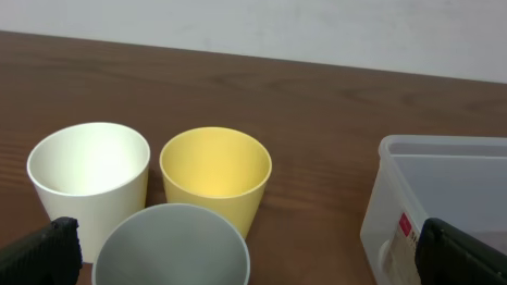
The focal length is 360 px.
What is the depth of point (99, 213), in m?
0.222
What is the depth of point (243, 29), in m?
0.565
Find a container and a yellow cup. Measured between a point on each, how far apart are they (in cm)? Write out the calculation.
Container: pixel (501, 186), depth ≈ 29.3 cm
Yellow cup: pixel (213, 160), depth ≈ 28.9 cm
Gap across the image ≈ 24.1 cm
Depth gap = 29.3 − 28.9 = 0.4 cm
Total distance = √(gap across the image² + depth gap²) = √(24.1² + 0.4²) = 24.1 cm
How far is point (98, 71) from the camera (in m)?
0.509
